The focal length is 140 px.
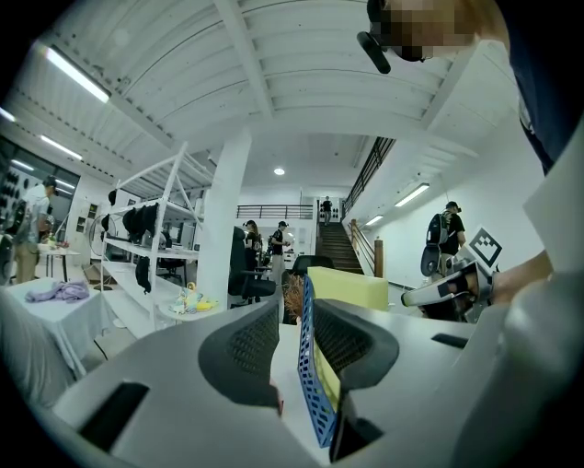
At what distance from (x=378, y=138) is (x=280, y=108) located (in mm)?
2751

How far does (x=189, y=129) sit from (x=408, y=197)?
4496 mm

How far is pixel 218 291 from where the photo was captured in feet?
4.025

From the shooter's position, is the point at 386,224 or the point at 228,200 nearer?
the point at 228,200

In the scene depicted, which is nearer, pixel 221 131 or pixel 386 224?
pixel 221 131

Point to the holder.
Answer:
(311, 386)

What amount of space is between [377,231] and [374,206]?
1.785 metres

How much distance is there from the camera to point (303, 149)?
600.7cm

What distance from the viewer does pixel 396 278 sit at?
377.7 centimetres

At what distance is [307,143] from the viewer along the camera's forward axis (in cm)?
553.8

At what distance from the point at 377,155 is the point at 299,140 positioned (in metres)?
3.777

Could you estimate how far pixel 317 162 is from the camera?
22.784ft

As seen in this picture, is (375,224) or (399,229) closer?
(399,229)

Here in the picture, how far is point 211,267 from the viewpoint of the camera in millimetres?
1186

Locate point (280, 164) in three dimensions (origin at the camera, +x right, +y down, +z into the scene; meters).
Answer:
(-0.623, -3.892, 7.262)

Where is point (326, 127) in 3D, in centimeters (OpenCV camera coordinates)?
(41.3, -130.0, 142.2)

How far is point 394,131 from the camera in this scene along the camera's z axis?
1269 millimetres

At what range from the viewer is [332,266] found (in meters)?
1.067
